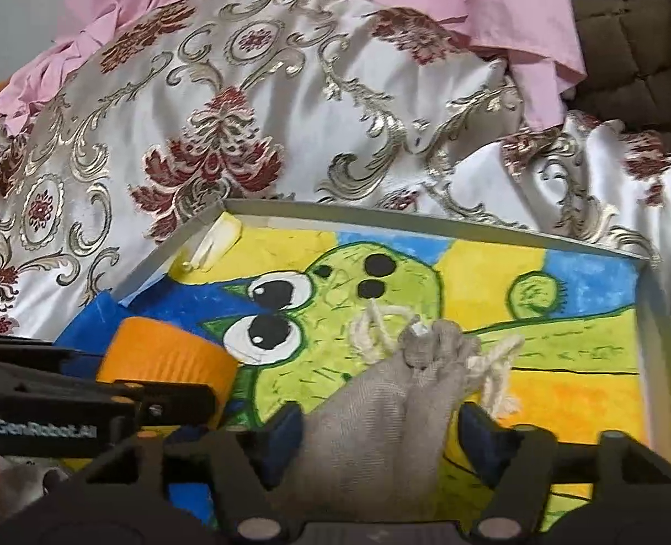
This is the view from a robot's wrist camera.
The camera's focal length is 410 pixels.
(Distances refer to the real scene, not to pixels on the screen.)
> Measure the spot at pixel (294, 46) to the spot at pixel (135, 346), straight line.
34 cm.
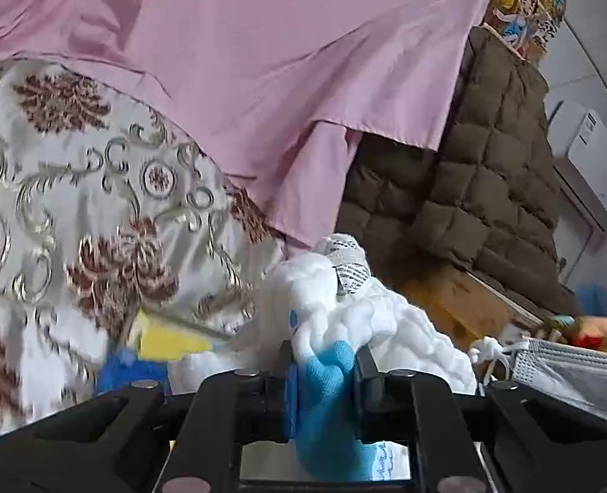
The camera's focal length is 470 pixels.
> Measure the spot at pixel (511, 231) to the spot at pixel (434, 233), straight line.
26 cm.
